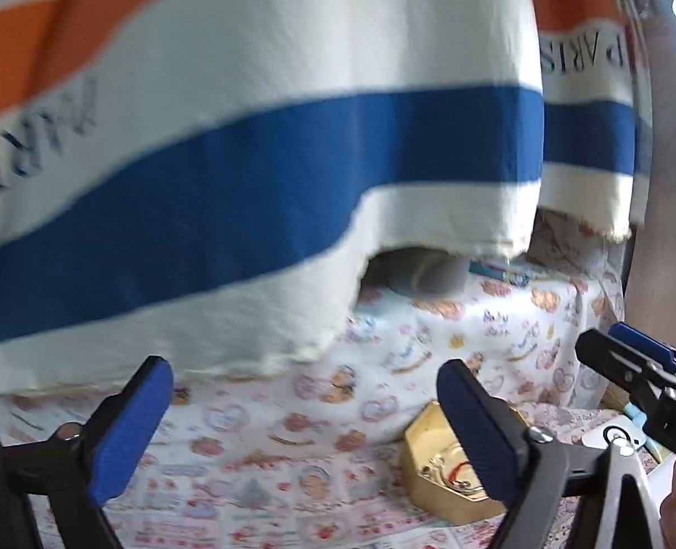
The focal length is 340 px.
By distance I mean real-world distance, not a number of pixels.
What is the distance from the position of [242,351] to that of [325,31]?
14.5 cm

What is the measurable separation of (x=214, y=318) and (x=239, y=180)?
0.060 metres

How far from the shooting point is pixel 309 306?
14.7 cm

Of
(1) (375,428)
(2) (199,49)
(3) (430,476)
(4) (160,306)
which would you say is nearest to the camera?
(2) (199,49)

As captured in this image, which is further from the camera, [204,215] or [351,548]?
[351,548]

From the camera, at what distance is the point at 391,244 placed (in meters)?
0.235

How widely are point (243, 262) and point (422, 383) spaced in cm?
22.5

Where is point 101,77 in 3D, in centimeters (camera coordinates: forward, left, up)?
(11.8, 11.5, 9.8)

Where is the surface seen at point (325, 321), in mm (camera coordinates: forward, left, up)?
(155, 6, -21)

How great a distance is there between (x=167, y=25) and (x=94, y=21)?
67mm

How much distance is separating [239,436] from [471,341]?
220mm

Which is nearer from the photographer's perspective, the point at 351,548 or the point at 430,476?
the point at 351,548

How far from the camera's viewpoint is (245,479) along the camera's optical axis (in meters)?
0.253

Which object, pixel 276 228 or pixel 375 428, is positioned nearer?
pixel 276 228

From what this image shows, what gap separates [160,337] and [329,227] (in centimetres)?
9.2

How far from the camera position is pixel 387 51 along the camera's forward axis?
181mm

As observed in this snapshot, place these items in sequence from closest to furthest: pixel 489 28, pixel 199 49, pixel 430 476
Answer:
pixel 199 49 < pixel 489 28 < pixel 430 476

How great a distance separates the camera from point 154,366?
9.1cm

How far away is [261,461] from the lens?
27.5 centimetres

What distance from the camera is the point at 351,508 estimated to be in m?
0.233

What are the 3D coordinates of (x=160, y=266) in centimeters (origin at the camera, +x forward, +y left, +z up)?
(12.6, 7.2, 0.3)

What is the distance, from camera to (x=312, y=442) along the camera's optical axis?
0.283 m

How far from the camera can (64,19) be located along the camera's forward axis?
10.7 cm
